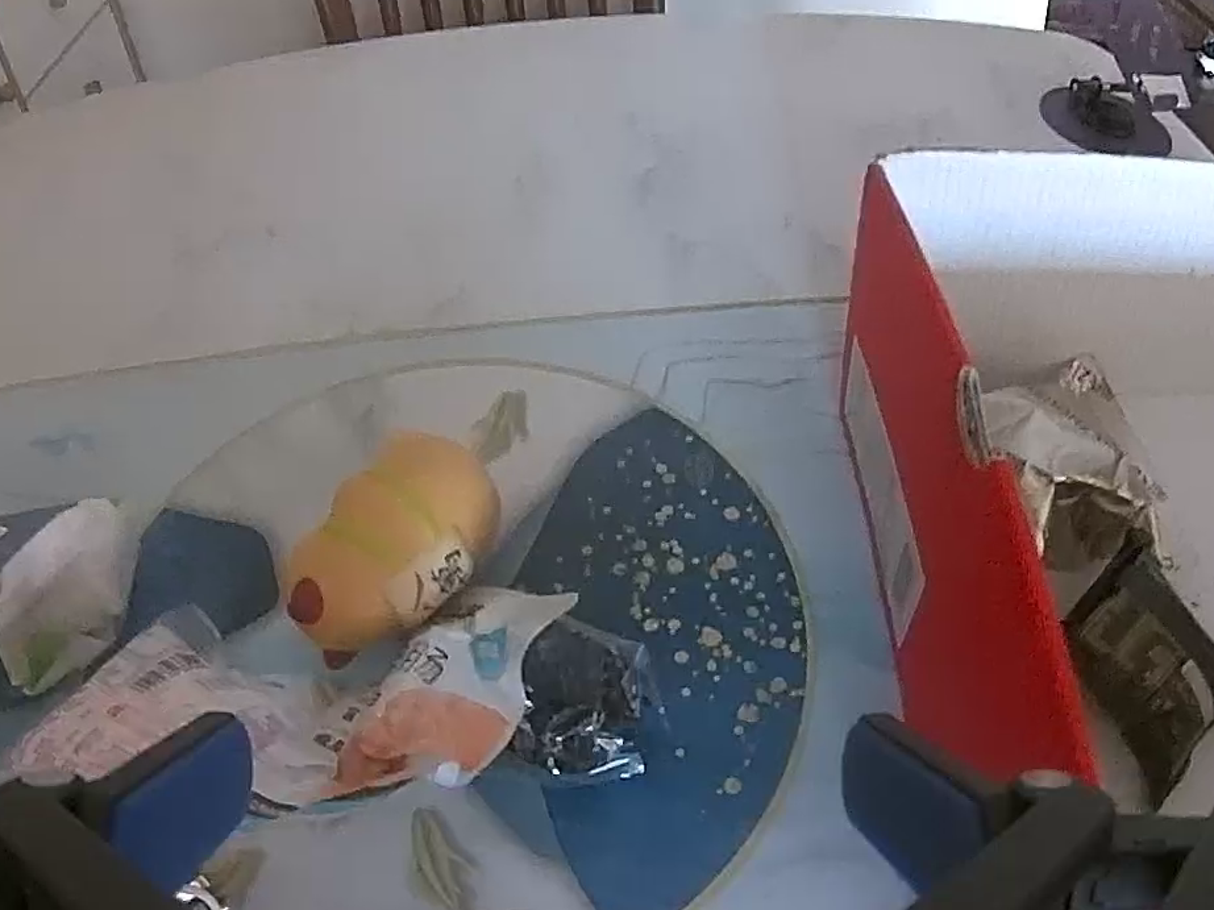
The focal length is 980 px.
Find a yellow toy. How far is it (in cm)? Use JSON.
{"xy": [396, 552], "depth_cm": 27.9}
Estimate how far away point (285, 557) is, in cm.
33.5
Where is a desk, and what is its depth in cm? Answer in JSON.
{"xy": [311, 229], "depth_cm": 45.8}
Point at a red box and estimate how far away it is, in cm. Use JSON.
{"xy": [956, 519], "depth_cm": 22.1}
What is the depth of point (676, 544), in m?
0.322
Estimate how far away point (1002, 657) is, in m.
0.193
